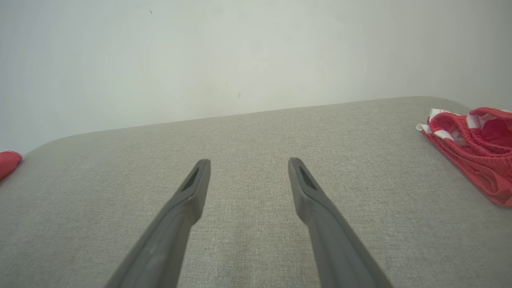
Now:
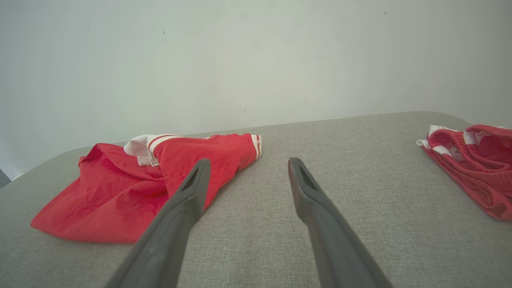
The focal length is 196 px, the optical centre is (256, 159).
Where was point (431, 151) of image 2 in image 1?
[432, 136]
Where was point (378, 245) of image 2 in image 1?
[376, 234]
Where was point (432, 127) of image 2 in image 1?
[433, 111]
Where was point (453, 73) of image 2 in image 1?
[453, 57]
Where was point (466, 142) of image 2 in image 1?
[469, 126]
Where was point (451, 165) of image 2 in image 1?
[453, 149]
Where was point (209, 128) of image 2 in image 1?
[201, 115]
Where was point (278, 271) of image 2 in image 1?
[269, 263]
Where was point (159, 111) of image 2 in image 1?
[148, 97]
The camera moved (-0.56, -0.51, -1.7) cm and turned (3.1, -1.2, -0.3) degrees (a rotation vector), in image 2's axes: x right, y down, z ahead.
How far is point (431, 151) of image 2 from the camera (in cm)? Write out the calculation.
In image 1: (432, 136)
Lens distortion: too large to triangulate
Estimated depth ≈ 27.3 cm
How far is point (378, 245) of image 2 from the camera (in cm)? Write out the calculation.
In image 1: (376, 234)
Lens distortion: small
With the camera's turn undone = (376, 234) rotated by (-3.1, 1.2, 0.3) degrees = (384, 248)
Parallax in x = 384 - 378 = 6 px, too small to triangulate
Estimated depth ≈ 18.3 cm
